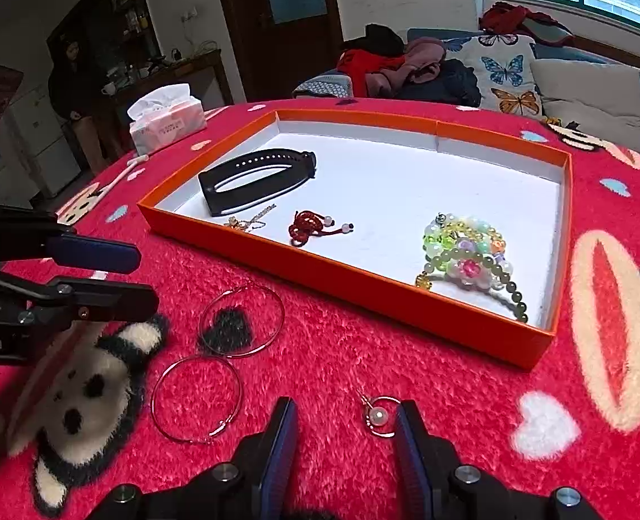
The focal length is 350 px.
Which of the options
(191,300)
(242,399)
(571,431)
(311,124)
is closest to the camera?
(571,431)

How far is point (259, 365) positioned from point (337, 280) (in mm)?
56

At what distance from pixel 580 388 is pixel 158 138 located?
1.889 feet

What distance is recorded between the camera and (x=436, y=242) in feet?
0.627

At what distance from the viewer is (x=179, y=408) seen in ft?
0.477

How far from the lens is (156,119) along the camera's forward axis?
460 millimetres

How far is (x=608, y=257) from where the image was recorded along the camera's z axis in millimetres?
167

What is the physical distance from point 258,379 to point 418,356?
0.076 metres

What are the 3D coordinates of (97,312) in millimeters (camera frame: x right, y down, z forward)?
(-98, 19, 128)

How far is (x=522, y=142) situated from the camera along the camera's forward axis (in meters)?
0.234

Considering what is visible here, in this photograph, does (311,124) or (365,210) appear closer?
(365,210)

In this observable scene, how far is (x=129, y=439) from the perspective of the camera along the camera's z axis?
134 mm

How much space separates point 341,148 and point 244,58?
8.039 ft

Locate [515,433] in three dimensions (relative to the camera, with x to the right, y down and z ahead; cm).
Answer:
(8.0, 6.8, 11.0)

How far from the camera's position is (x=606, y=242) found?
177mm

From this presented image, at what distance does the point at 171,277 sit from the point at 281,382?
122 millimetres

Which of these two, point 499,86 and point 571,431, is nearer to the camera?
point 571,431

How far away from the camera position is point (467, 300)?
6.44 inches

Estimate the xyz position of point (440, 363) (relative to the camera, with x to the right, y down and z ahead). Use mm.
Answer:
(54, 46, 143)

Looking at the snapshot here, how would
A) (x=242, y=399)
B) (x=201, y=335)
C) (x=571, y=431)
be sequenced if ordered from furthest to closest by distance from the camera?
1. (x=201, y=335)
2. (x=242, y=399)
3. (x=571, y=431)

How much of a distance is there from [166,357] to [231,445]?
67 millimetres

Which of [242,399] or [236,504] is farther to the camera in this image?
[242,399]

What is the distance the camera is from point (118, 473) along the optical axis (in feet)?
0.395
